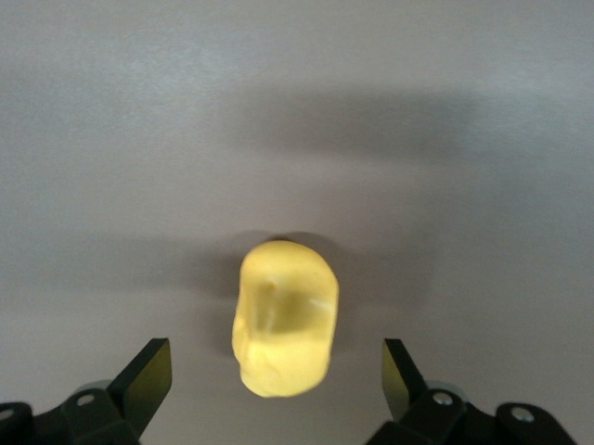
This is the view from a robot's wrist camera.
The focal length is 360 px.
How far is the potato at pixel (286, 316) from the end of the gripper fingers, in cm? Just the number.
2.1
